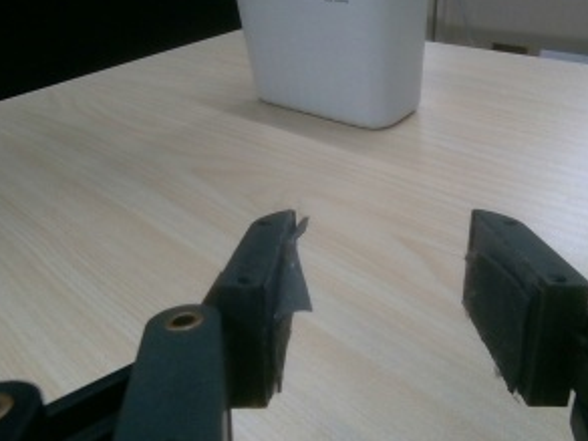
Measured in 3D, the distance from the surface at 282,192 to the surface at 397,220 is 75 mm.
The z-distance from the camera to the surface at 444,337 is 172 mm.
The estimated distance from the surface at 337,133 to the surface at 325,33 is 71 mm.
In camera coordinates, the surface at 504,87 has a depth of 370 mm.
